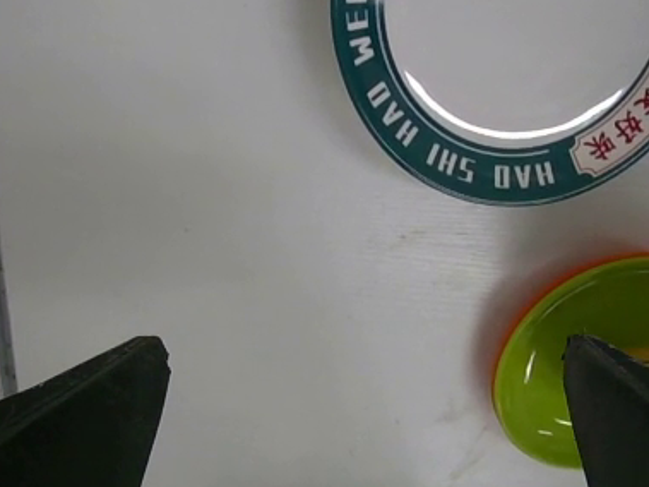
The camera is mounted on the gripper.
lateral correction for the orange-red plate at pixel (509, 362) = Right.
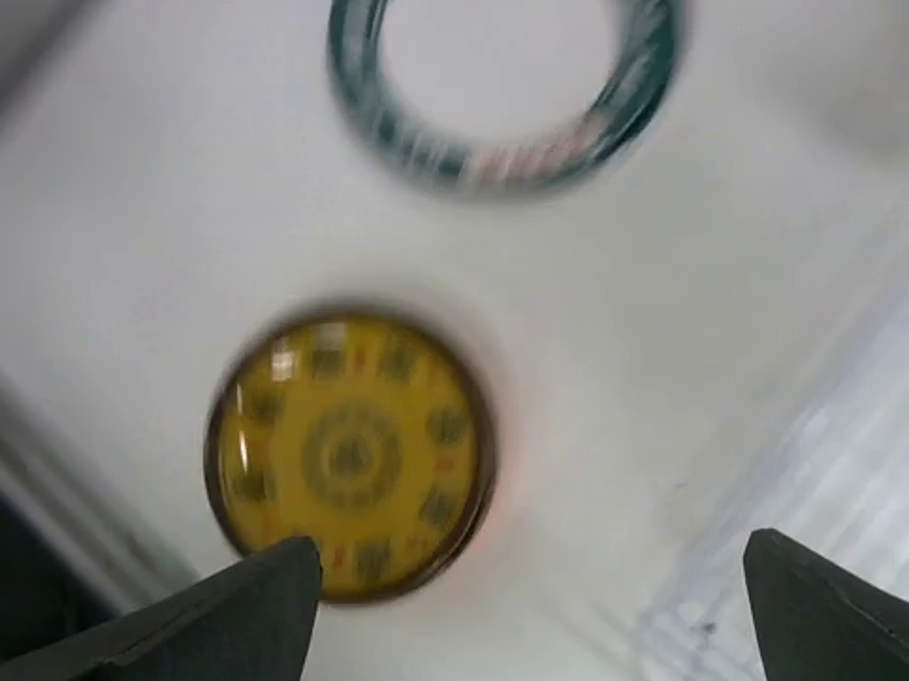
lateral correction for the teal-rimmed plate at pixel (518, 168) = Left.
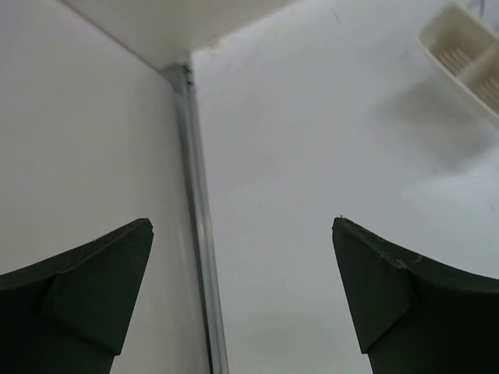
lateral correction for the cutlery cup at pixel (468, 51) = Right.
